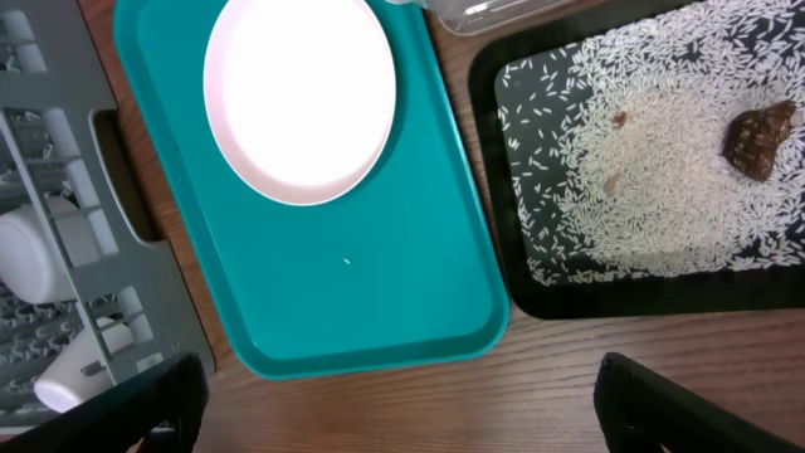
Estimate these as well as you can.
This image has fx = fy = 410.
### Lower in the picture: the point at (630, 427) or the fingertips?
the point at (630, 427)

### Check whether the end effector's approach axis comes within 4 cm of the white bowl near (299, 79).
no

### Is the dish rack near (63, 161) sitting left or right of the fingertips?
left

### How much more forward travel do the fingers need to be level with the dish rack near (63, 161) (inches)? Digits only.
11.9

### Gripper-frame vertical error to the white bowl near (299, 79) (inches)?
up: 1.6

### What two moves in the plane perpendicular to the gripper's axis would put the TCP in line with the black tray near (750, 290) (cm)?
right: 22.0, then down: 7.2

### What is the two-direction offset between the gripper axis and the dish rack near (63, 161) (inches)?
left: 12.8, then down: 1.4

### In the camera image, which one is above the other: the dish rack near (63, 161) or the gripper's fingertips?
the dish rack near (63, 161)

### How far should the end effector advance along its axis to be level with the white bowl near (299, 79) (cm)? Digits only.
29.2

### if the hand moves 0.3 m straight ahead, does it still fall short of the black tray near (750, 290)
no

